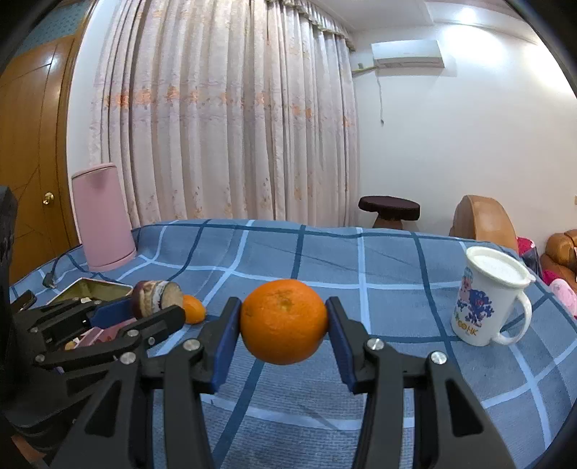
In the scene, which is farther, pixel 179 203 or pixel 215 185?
pixel 215 185

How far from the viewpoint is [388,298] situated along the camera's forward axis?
0.272 m

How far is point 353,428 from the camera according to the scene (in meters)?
0.119

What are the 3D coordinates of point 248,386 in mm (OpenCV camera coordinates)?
(-30, 124, 168)

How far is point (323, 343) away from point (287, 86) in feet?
5.814

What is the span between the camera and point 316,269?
0.345 m

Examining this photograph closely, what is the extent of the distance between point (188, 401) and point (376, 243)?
35.6 cm

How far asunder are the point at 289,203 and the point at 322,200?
1.589 feet

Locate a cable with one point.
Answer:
[54,270]

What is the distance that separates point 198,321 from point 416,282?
31.1 centimetres

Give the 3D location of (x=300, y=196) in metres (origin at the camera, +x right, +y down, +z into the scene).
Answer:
(0.159, -0.423, 1.792)

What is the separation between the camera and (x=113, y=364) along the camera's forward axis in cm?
5.6

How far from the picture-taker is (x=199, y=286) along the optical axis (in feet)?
1.065

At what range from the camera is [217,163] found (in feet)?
3.983

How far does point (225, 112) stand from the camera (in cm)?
111.8

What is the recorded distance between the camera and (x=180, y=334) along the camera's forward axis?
22.7 centimetres

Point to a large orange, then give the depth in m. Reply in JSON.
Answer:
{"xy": [284, 321], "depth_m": 0.096}

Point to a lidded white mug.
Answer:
(487, 299)

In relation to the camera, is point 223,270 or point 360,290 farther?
point 223,270

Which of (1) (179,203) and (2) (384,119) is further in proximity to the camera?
(2) (384,119)
